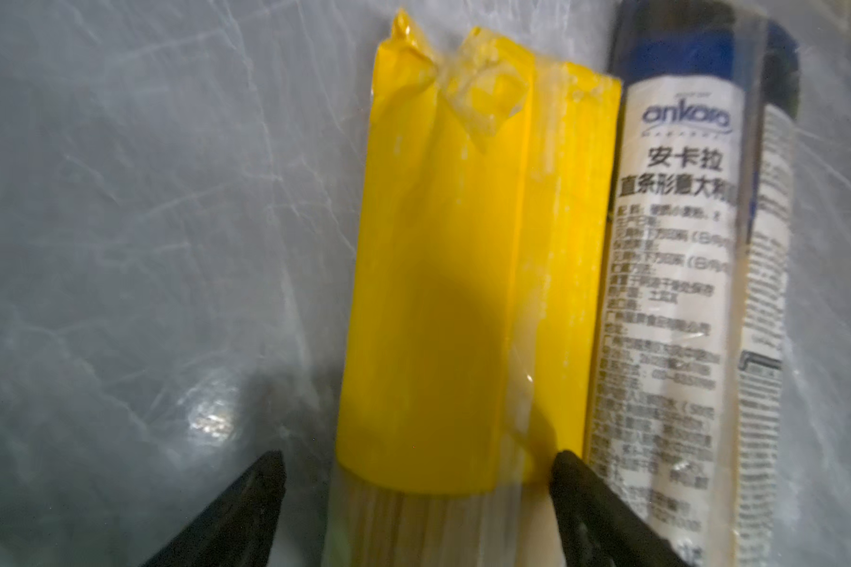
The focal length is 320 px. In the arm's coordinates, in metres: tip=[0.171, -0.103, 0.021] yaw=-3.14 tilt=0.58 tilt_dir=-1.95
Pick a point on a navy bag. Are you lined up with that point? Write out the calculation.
Navy bag: pixel (675, 247)
Where the gripper would land: (418, 472)
Offset right in the picture ≈ 0.084 m
Offset up in the picture ≈ 0.064 m
Picture right, in the arm's axes = (cos(yaw), sin(yaw)) = (cos(-3.14), sin(-3.14)) = (-1.000, -0.002)
Picture up, in the arm's axes = (-sin(yaw), cos(yaw)) = (0.002, -1.000)
Move = offset right × picture right + offset up × picture up = 0.084 × (-1.000, -0.002) + 0.064 × (0.002, -1.000) = (-0.084, -0.064) m
Target = tip + move = (0.171, -0.103) + (-0.084, -0.064) = (0.087, -0.167) m
Distance to move = √((-0.084)² + (-0.064)²) = 0.106 m
Lined up (within 0.02 m)? 0.106 ≥ 0.02, so no
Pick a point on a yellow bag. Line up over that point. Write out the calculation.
Yellow bag: pixel (452, 296)
Where the gripper would land: (418, 472)
Offset right in the picture ≈ 0.006 m
Offset up in the picture ≈ 0.048 m
Picture right, in the arm's axes = (cos(yaw), sin(yaw)) = (cos(-3.14), sin(-3.14)) = (-1.000, -0.002)
Picture up, in the arm's axes = (-sin(yaw), cos(yaw)) = (0.002, -1.000)
Move = offset right × picture right + offset up × picture up = 0.006 × (-1.000, -0.002) + 0.048 × (0.002, -1.000) = (-0.006, -0.048) m
Target = tip + move = (0.171, -0.103) + (-0.006, -0.048) = (0.165, -0.151) m
Distance to move = √((-0.006)² + (-0.048)²) = 0.048 m
Already lined up (within 0.02 m)? 0.048 ≥ 0.02, so no
